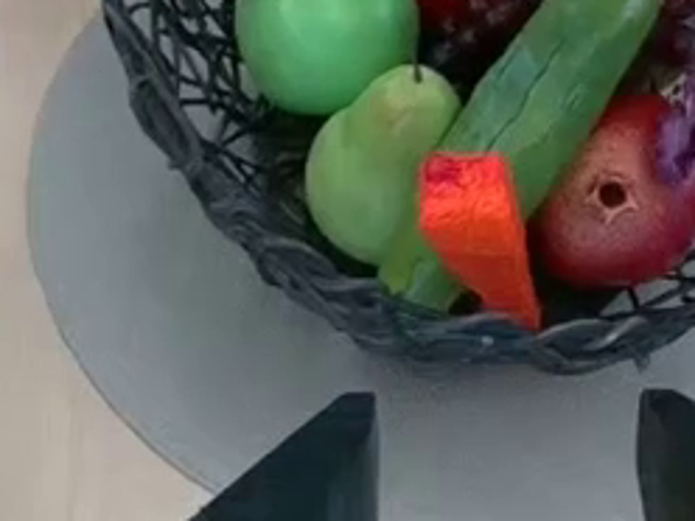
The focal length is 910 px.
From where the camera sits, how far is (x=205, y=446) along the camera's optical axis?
14.08 inches

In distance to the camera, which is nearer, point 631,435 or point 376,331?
point 376,331

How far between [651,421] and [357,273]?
27.8cm

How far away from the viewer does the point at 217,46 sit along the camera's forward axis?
0.409 meters

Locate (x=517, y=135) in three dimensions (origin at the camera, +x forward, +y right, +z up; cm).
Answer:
(31.2, 6.0, 4.3)

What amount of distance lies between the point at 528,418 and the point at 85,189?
0.220m

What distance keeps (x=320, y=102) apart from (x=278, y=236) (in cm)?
10.2

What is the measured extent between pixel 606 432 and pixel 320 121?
7.25 inches

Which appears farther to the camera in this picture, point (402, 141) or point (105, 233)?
point (105, 233)

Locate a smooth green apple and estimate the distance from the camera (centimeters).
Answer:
(323,26), 36.7 centimeters

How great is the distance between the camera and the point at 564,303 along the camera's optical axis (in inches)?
14.20

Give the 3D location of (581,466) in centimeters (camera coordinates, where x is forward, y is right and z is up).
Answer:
(36.3, 9.7, -8.5)

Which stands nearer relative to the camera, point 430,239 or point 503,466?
point 430,239

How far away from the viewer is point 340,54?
37.1 centimetres

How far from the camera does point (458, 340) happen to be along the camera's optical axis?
0.281m

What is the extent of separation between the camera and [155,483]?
349 mm

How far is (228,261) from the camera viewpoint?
401mm

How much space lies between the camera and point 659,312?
27.8 cm
